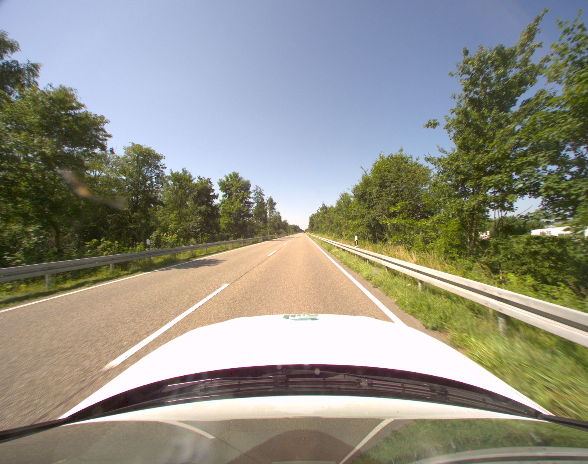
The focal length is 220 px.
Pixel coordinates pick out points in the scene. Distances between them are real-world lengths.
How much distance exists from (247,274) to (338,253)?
594cm

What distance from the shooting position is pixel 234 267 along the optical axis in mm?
9715

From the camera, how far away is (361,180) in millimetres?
21965

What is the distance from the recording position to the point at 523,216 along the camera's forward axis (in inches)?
267

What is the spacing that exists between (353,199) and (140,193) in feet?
113

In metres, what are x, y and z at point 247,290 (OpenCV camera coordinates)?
(-1.35, 1.55, 5.84)

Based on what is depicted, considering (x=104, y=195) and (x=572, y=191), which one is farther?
(x=104, y=195)

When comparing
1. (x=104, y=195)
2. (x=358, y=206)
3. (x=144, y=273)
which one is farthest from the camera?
(x=104, y=195)

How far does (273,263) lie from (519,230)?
9834 mm

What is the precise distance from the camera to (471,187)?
25.4ft

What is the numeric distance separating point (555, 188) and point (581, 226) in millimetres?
2172

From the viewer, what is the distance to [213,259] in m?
12.8

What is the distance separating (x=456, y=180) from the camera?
8.41 metres

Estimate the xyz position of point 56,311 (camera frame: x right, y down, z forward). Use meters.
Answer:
(-4.79, 1.59, 4.36)

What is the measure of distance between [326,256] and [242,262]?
201 inches

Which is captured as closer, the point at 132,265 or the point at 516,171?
the point at 516,171

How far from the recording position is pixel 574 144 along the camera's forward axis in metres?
6.39

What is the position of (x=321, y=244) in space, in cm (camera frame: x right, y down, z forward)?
(253, 148, 2430)

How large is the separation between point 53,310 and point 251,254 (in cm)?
1106

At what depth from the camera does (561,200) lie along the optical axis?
19.7 ft

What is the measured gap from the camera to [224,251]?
1786 centimetres

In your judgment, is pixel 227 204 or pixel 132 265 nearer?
pixel 132 265

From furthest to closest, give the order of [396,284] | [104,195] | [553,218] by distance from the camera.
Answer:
[104,195] > [553,218] > [396,284]
